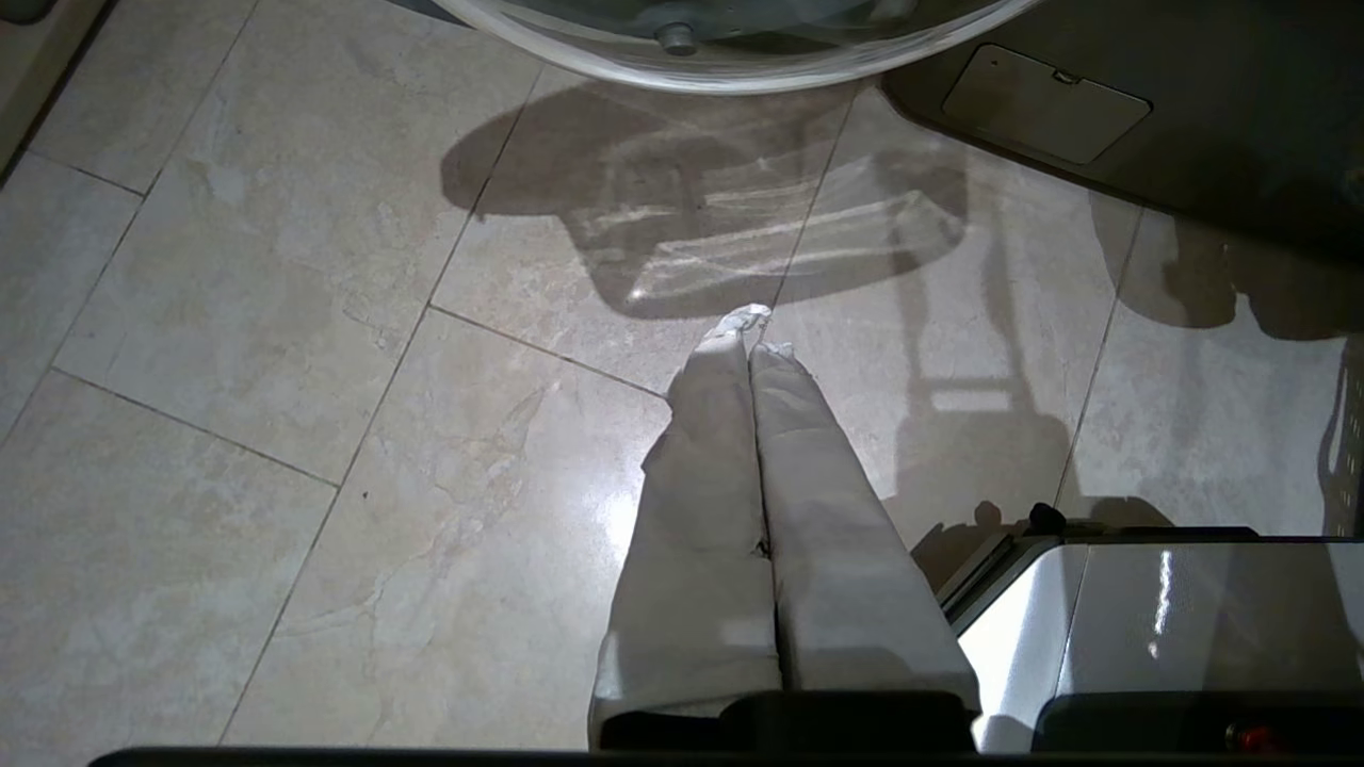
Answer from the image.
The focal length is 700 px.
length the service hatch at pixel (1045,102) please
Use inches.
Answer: 6.4 in
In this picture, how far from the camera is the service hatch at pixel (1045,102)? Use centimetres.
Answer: 65.2 cm
